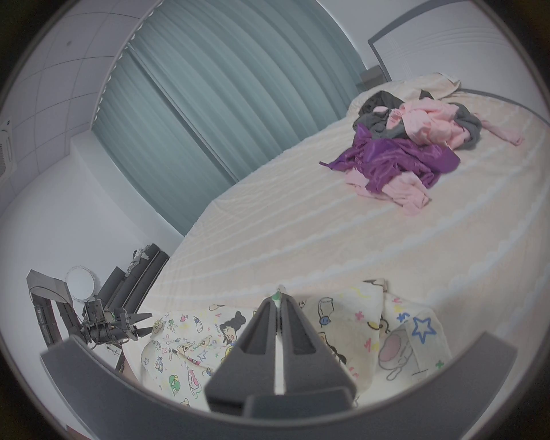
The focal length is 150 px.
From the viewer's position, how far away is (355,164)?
0.305 m

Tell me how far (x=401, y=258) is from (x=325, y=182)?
0.285 m

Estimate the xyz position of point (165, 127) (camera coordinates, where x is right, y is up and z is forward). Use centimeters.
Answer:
(-123.0, 103.9, 126.2)

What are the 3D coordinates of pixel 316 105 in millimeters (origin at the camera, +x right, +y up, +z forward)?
(379, 1022, 1104)

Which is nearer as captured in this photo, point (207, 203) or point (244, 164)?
point (244, 164)

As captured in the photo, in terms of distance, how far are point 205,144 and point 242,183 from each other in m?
0.744

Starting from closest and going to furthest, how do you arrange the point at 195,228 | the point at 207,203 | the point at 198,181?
the point at 195,228 → the point at 198,181 → the point at 207,203

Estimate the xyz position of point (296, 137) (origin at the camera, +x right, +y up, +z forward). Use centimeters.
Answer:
(21.0, 77.8, 129.1)

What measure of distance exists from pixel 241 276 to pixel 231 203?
2.071 ft

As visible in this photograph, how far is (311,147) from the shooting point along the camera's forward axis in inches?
28.88

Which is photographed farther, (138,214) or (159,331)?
(138,214)

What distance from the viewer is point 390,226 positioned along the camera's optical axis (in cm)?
18.8

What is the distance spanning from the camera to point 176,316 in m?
0.315

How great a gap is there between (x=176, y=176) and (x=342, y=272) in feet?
6.753

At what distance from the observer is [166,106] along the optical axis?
1125 millimetres

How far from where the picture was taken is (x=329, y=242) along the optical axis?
0.784 feet

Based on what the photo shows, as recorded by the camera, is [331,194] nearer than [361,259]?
No

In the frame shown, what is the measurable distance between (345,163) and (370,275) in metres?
0.281

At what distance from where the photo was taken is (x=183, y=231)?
87.73 inches

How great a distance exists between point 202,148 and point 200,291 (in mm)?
1555

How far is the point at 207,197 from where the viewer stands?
70.64 inches

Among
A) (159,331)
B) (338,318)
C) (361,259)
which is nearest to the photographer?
(338,318)

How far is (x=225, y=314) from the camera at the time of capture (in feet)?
0.784
